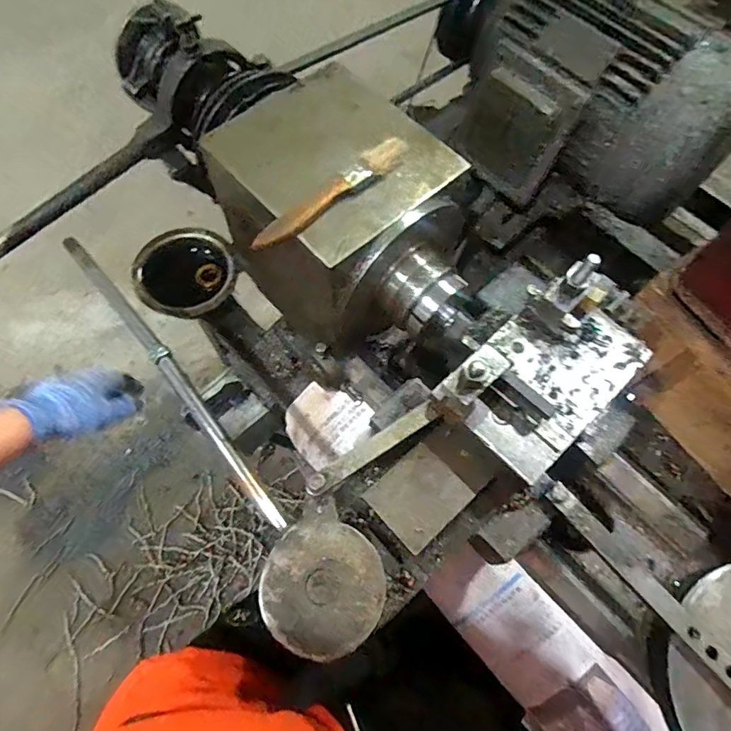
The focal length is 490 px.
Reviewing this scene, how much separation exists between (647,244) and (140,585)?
1.288 meters

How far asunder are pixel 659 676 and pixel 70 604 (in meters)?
1.259

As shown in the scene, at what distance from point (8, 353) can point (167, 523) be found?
0.692m

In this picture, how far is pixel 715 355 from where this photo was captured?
50.1 centimetres

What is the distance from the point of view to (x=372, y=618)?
0.383 m

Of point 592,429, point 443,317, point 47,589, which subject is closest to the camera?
point 443,317

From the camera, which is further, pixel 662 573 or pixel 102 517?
pixel 102 517

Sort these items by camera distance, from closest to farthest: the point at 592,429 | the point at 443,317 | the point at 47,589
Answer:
the point at 443,317
the point at 592,429
the point at 47,589

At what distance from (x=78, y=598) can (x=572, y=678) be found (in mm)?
1160

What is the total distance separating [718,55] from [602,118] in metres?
0.111

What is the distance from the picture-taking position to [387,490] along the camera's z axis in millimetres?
433

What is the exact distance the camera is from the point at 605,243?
89.3cm

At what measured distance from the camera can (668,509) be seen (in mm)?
460

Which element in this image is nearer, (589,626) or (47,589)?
(589,626)

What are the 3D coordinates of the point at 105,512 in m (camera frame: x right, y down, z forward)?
(-0.668, 0.379, 1.258)

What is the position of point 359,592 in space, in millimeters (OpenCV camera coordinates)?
(-5, 180, 388)

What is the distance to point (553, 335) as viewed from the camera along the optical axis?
44.7 centimetres

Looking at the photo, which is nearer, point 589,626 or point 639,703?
point 589,626

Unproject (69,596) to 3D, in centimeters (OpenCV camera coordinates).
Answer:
(-71.3, 55.6, 117.9)

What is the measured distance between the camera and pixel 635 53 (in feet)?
1.626

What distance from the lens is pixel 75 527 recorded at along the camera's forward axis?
1.242 m

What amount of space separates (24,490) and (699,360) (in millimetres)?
1463

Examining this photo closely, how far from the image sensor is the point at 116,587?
1.181m
